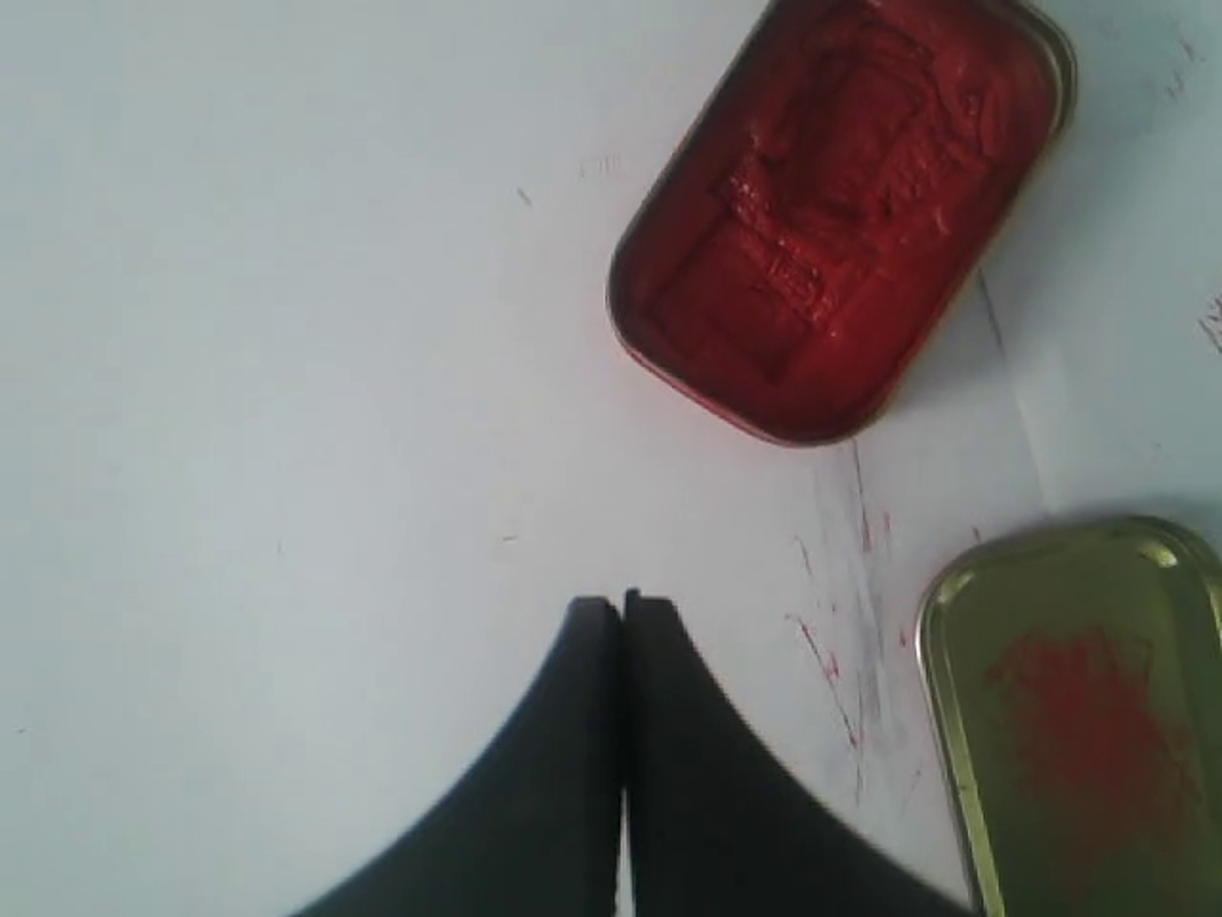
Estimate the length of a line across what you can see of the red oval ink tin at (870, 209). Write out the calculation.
True span ≈ 8.2 cm
Edge pixels: (709, 106), (969, 273)
Apparent span = √((969 − 709)² + (273 − 106)²) = 309 px
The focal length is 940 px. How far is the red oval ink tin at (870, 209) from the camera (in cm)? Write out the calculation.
Depth = focal length × true span / apparent span = 940 × 8.2 / 309 = 24.9 cm
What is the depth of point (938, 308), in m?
0.251
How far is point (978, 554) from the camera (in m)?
0.258
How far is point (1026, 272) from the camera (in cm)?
26.2
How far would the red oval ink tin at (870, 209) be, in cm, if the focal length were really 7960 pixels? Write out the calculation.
Depth = focal length × true span / apparent span = 7960 × 8.2 / 309 = 211.2 cm
